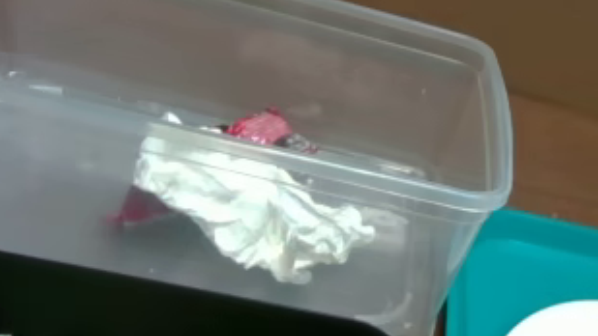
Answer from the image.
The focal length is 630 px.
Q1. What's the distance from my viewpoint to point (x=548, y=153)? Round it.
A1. 51 cm

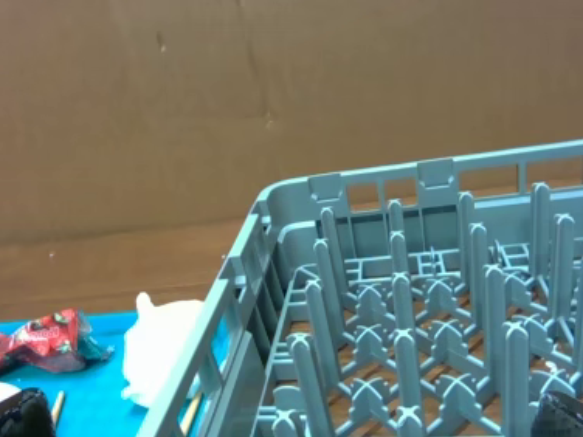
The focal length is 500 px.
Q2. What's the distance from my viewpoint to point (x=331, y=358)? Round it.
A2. 32 cm

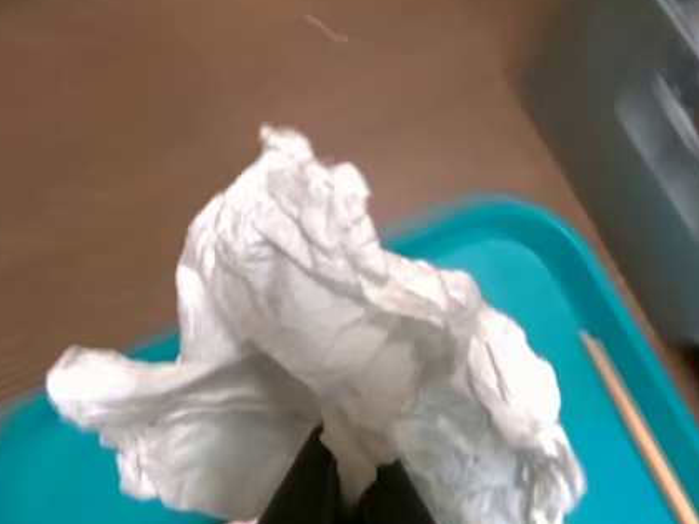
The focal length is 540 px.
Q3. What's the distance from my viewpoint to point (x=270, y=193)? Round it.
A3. 8 cm

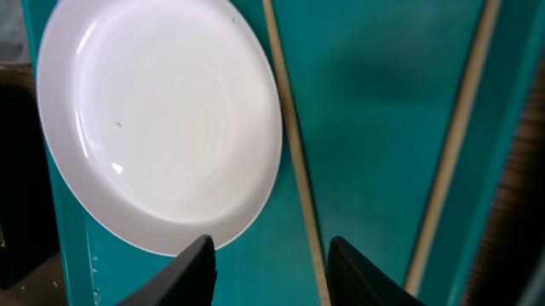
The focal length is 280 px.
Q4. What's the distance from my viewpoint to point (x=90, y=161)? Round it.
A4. 22 cm

